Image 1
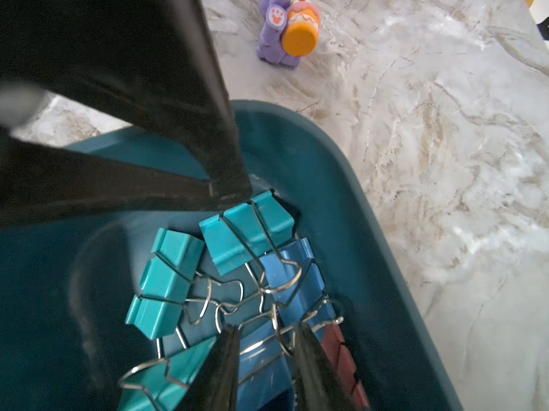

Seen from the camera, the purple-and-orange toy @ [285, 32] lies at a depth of six inches.
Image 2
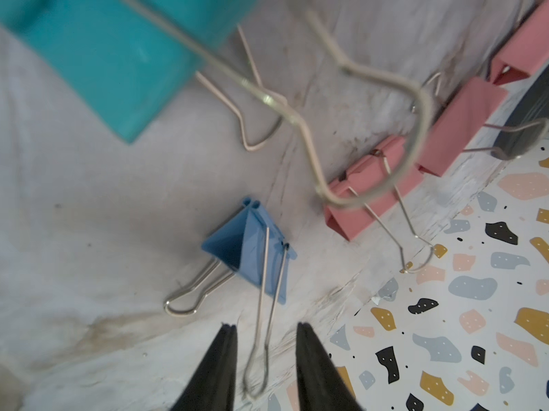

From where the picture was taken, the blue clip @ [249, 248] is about three inches away.
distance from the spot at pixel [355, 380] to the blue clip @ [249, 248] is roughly sixteen inches
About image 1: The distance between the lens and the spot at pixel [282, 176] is six inches.
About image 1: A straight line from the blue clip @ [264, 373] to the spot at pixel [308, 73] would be eight inches long.
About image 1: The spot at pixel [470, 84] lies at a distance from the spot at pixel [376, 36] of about four inches.
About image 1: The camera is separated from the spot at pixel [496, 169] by eight inches.
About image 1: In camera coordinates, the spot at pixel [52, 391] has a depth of four inches.
